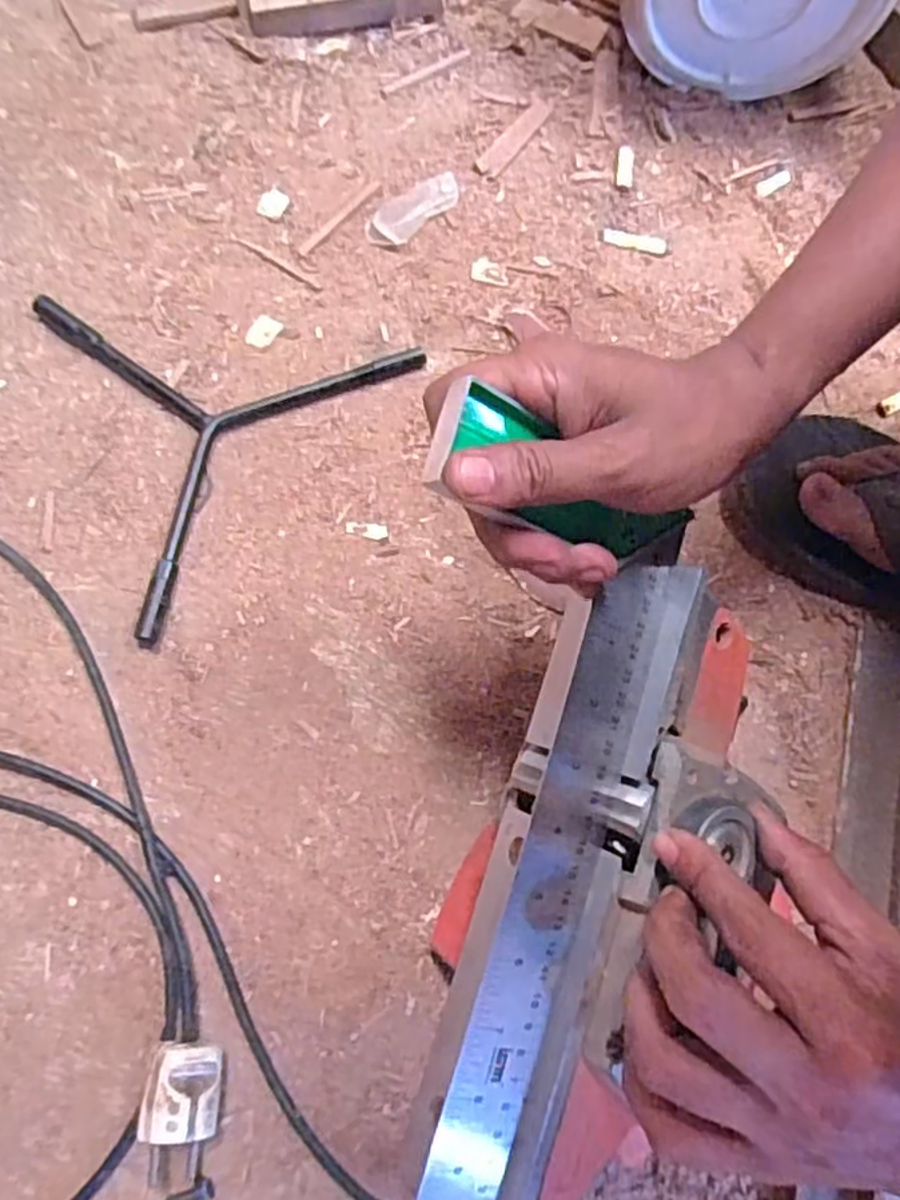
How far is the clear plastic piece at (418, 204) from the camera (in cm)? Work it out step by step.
Endpoints: (370, 242), (454, 176)
Actual span ≈ 7.4 cm
Span in pixels = sqrt((454 - 370)^2 + (242 - 176)^2) = 107 px
Focal length ≈ 800 px
Depth = focal length * actual span / span in pixels = 800 * 7.4 / 107 = 55.3 cm
